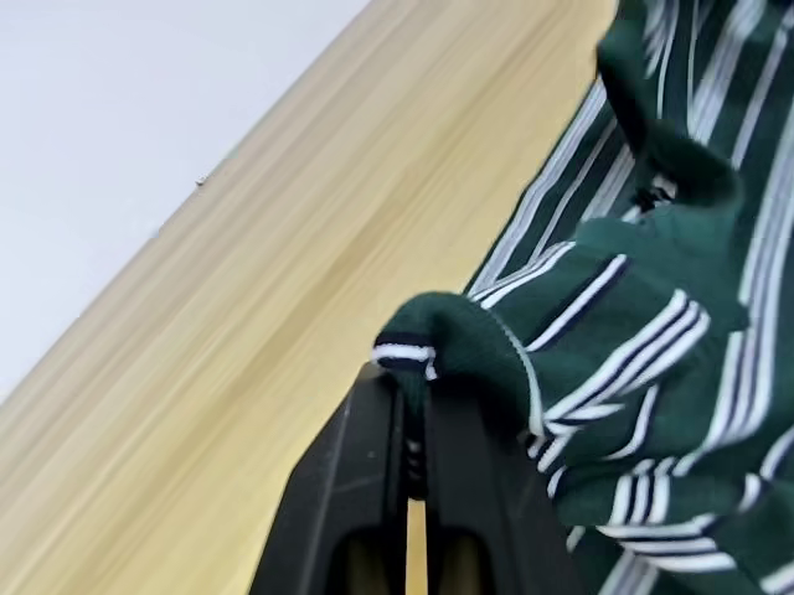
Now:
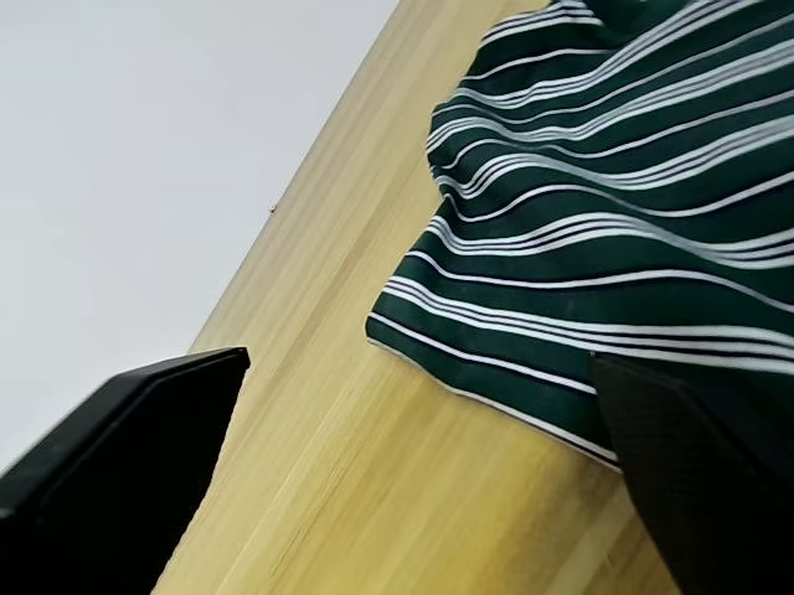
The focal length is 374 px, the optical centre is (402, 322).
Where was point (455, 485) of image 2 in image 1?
hidden
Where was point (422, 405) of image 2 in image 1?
hidden
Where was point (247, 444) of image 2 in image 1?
[198, 475]
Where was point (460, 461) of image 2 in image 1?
hidden
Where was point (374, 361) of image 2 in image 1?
hidden
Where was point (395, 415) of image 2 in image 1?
hidden
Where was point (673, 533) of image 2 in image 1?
on the gripper
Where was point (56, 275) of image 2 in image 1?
out of view
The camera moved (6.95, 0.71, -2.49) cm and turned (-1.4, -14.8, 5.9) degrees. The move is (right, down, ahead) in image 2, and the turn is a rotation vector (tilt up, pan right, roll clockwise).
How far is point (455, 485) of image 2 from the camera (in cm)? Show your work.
Match in image 1: hidden, so can't triangulate
Depth by eye ≈ 14.4 cm
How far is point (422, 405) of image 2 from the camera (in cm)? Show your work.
Match in image 1: hidden, so can't triangulate
Depth by eye ≈ 17.6 cm
